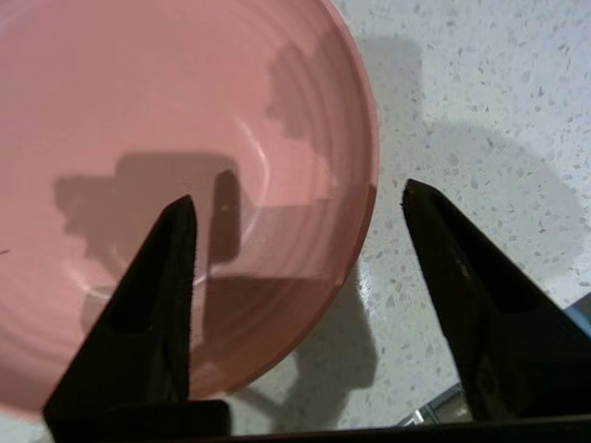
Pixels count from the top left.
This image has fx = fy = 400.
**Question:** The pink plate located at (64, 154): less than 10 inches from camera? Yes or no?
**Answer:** Yes

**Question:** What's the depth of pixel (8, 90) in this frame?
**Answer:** From the viewpoint of this photo, pixel (8, 90) is 6.2 inches away.

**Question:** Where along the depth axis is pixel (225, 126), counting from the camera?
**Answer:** Along the camera's viewing axis, pixel (225, 126) is 6.6 inches out.

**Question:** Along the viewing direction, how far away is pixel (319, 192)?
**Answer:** In camera coordinates, pixel (319, 192) has a depth of 6.5 inches.

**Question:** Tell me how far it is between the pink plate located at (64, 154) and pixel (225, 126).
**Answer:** The segment joining the pink plate located at (64, 154) and pixel (225, 126) has a length of 2.7 inches.

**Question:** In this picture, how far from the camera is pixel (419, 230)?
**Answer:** The scene depth at pixel (419, 230) is 4.8 inches.

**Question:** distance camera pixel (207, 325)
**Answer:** Relative to the camera, pixel (207, 325) sits at a depth of 6.4 inches.

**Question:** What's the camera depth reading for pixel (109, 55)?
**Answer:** Pixel (109, 55) is at a depth of 6.5 inches.

